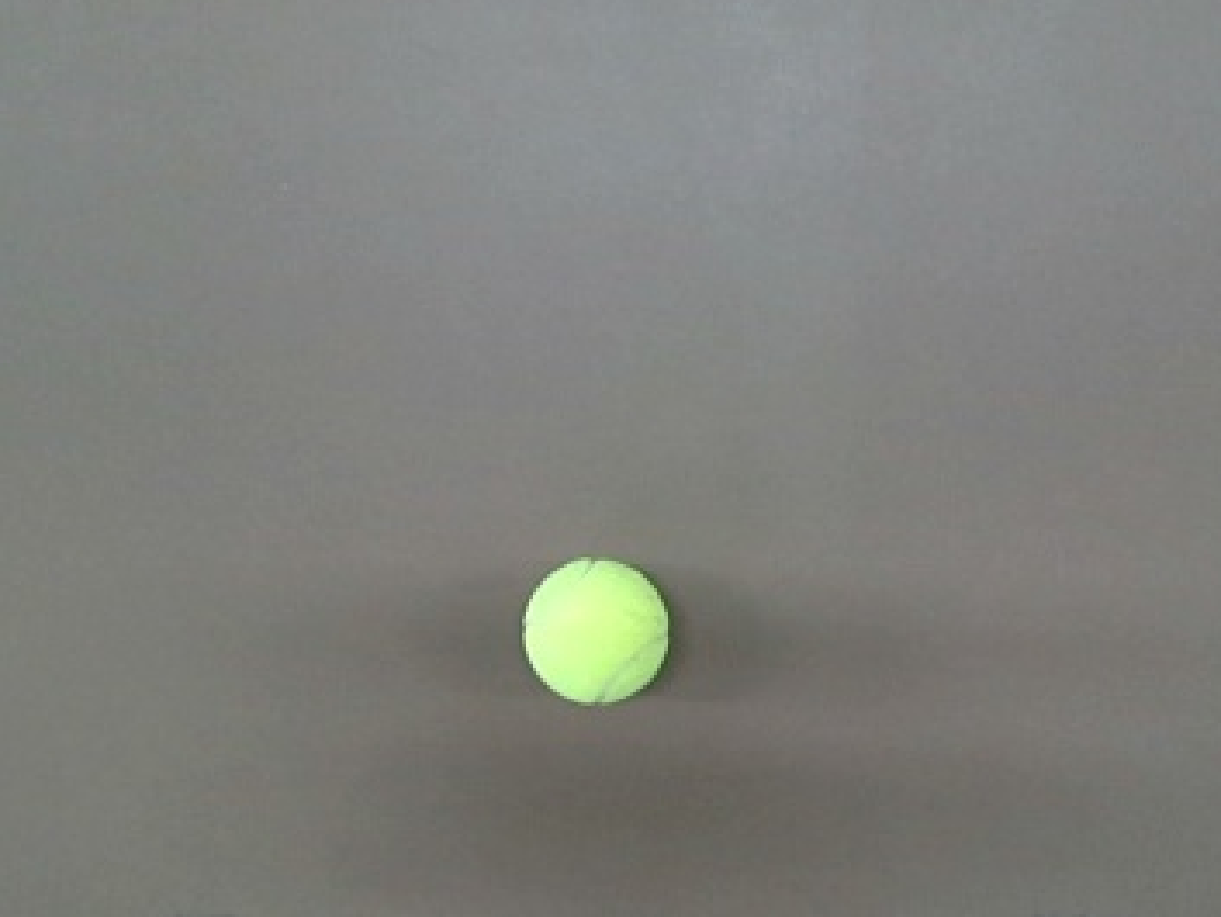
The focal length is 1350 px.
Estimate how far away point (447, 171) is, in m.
0.624
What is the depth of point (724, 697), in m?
0.651
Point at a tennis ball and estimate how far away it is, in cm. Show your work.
Position in the image: (593, 628)
Edges: (594, 558), (594, 704)
Size in pixels = 704 - 558 = 146 px
Physical size: about 6.5 cm
Depth = focal length * physical size / size in pixels = 1350 * 6.5 / 146 = 60.1 cm
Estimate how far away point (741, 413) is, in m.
0.634
